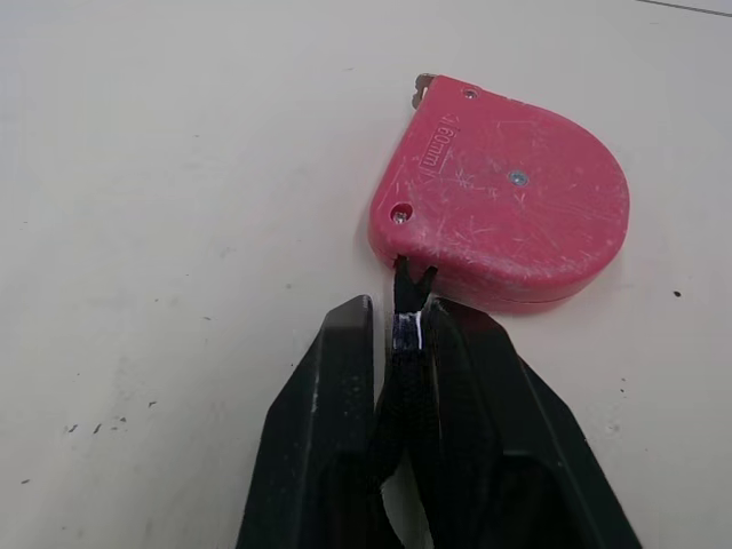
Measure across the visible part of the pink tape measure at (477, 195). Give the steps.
Physical size: about 5.5 cm
Opposite edges: (390, 161), (617, 251)
Size in the image = sqrt((617 - 390)^2 + (251 - 161)^2) = 244 px
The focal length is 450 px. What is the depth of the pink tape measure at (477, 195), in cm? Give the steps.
Distance = focal length * physical size / size in the image = 450 * 5.5 / 244 = 10.1 cm
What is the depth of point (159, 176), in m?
0.121
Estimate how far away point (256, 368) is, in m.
0.096
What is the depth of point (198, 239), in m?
0.112
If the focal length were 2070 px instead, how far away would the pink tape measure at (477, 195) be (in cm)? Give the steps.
Distance = focal length * physical size / size in the image = 2070 * 5.5 / 244 = 46.7 cm
